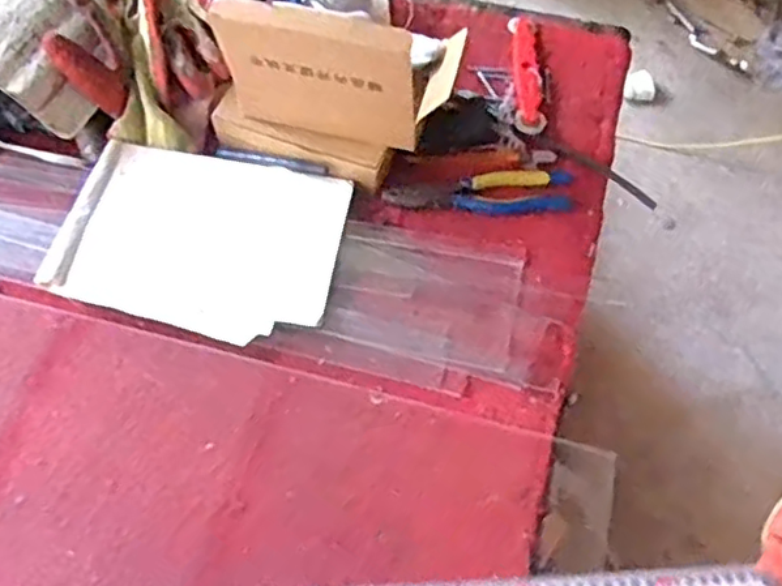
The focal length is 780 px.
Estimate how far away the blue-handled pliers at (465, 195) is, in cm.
81.2
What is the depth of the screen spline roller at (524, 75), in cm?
89.6
